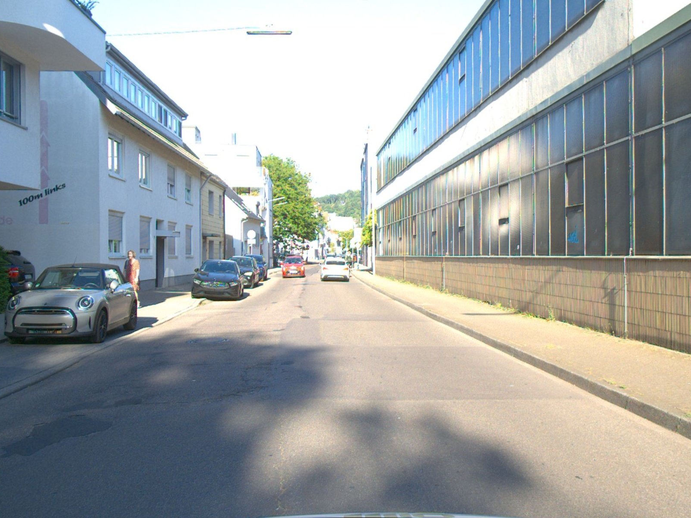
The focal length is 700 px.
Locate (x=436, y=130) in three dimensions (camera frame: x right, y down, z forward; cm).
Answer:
(377, -503, 2857)

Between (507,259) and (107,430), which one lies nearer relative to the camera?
(107,430)

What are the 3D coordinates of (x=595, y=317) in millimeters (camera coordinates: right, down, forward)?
(4712, 1056, 13029)

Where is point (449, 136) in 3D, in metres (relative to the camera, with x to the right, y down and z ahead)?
(3.91, -4.39, 26.01)

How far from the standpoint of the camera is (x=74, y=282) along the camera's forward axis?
15.1 m

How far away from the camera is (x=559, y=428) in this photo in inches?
255

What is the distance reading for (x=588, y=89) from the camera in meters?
13.5

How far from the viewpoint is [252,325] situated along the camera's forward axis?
16.6m

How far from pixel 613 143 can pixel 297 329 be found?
7.26 metres

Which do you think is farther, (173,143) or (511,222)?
(173,143)

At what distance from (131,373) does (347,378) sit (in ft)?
10.4

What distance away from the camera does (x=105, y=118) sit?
79.1ft

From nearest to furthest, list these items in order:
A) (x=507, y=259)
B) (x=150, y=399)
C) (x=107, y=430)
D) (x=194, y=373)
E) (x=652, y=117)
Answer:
(x=107, y=430)
(x=150, y=399)
(x=194, y=373)
(x=652, y=117)
(x=507, y=259)

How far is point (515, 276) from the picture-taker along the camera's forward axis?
17833mm

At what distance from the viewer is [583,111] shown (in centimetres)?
1341

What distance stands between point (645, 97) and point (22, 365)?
35.2ft

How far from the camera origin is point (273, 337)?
13.9 metres

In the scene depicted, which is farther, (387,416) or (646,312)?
(646,312)

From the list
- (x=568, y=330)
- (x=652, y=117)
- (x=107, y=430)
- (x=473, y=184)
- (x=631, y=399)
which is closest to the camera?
(x=107, y=430)

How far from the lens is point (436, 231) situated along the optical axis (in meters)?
28.8

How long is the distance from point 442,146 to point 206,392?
20.8 metres

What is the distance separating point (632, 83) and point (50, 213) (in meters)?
19.0

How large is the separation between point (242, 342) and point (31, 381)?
421 centimetres
